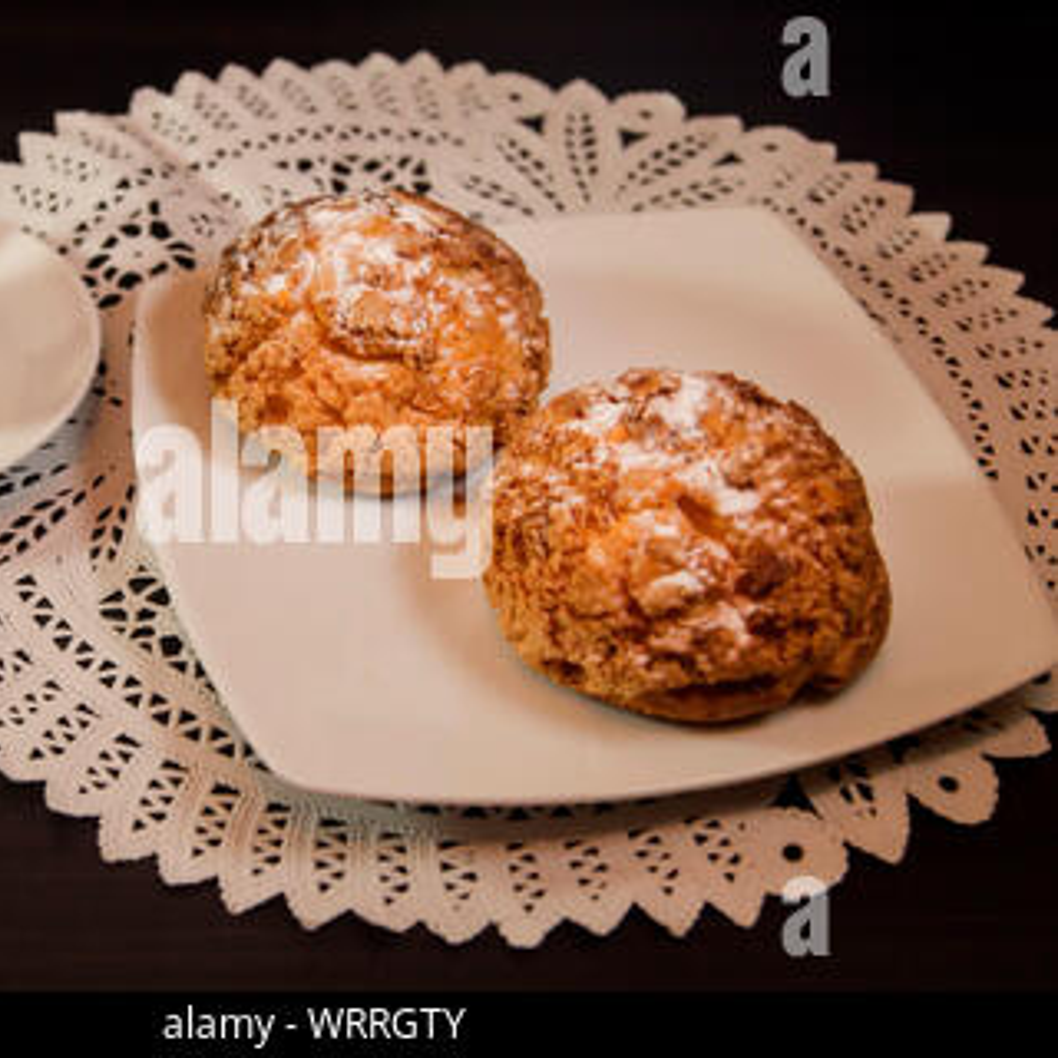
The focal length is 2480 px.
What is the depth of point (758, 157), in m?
0.698
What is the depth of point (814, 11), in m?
0.762
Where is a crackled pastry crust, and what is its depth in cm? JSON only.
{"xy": [686, 547], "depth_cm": 53.1}
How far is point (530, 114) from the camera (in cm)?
70.8
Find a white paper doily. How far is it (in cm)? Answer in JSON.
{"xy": [120, 652], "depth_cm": 56.6}
